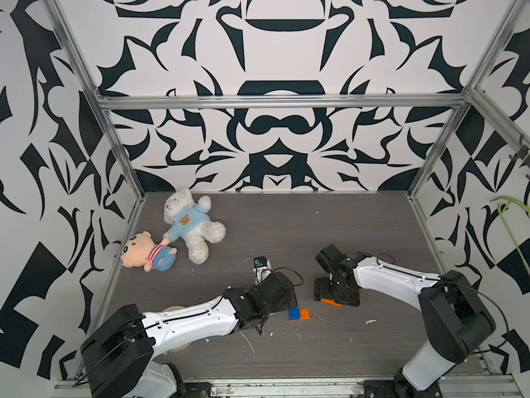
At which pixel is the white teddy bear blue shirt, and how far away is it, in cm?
(196, 229), 101.6 cm
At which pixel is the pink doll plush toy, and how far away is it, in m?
(161, 257), 0.937 m
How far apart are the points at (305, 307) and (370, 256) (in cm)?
31.7
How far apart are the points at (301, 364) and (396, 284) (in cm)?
40.4
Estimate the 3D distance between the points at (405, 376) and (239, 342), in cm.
44.1
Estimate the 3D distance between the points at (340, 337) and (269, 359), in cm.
22.0
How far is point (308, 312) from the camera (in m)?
0.898
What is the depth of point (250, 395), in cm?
76.7
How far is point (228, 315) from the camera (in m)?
0.549
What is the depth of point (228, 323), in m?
0.552
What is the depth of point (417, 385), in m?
0.631
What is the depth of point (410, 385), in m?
0.649
